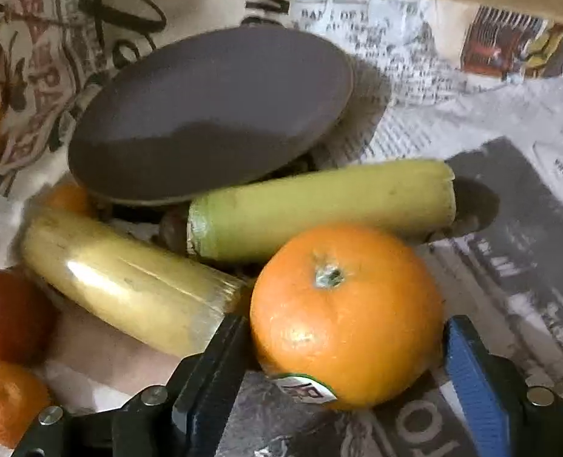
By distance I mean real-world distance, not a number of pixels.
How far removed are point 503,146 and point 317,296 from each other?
0.514 ft

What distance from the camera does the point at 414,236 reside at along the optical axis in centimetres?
14.9

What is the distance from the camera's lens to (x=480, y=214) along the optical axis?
0.162 m

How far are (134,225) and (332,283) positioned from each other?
135 millimetres

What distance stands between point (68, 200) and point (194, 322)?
0.113m

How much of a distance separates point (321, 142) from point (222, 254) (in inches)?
3.81

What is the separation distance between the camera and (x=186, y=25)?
302 millimetres

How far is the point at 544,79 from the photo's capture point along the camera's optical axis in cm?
23.6

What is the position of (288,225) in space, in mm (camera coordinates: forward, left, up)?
(142, -3, 1)

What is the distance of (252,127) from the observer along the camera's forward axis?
218 mm

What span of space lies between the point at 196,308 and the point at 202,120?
0.151 m

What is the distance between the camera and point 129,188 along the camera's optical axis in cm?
19.0

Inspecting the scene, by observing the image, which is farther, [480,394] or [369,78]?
[369,78]

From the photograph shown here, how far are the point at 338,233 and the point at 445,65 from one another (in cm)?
21.6

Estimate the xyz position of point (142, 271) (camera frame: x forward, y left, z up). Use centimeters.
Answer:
(12.6, 4.9, -1.5)

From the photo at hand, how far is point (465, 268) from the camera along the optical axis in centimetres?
14.7

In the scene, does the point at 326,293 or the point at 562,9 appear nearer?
the point at 326,293

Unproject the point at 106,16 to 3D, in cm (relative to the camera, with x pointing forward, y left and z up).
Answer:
(27.2, 16.5, 18.6)

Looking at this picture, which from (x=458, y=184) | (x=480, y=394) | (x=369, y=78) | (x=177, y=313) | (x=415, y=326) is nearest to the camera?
(x=480, y=394)

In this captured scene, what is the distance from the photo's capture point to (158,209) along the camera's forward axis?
0.635 feet

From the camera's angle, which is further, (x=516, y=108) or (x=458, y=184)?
(x=516, y=108)

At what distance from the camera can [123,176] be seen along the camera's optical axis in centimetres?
20.2

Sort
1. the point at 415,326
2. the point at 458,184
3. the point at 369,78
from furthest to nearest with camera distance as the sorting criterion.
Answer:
1. the point at 369,78
2. the point at 458,184
3. the point at 415,326
